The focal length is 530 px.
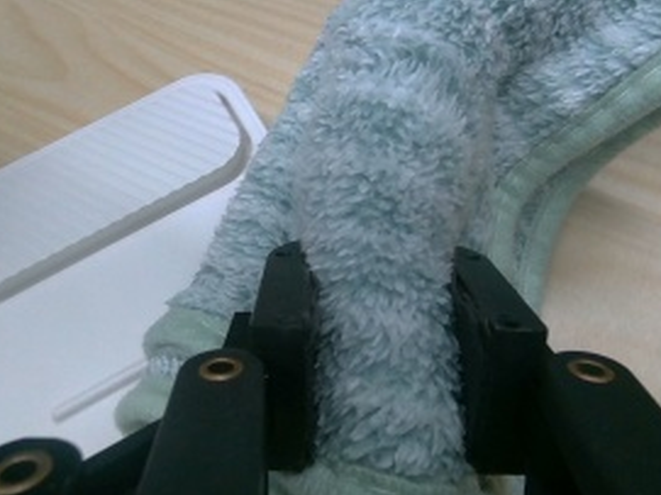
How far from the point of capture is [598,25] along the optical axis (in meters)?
0.092

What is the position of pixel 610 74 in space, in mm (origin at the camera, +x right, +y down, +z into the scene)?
(48, -30, 90)

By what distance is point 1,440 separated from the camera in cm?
13.5

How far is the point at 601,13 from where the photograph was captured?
92mm

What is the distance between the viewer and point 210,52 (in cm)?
20.1

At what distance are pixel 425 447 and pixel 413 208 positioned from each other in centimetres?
3.5

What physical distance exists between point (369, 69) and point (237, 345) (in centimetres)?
4.9

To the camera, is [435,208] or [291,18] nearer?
[435,208]

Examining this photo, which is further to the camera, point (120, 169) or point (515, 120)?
point (120, 169)

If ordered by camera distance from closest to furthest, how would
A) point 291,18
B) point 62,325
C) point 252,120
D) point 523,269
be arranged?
point 523,269
point 62,325
point 252,120
point 291,18

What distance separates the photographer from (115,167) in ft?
0.547

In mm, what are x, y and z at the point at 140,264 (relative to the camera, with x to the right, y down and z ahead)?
(-55, 5, 154)

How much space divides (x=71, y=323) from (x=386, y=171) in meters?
0.109

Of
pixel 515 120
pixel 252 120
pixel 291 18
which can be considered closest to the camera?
pixel 515 120

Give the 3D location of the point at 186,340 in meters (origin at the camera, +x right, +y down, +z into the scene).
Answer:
(-0.026, 0.017, 0.096)

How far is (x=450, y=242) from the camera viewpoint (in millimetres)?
85

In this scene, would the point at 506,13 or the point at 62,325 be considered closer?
the point at 506,13

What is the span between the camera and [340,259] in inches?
3.22

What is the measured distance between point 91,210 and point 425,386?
12.2cm

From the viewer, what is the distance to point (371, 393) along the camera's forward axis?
7.5 centimetres

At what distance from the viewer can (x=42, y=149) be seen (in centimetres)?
17.7

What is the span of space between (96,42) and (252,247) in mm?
165

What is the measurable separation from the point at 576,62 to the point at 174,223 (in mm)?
115
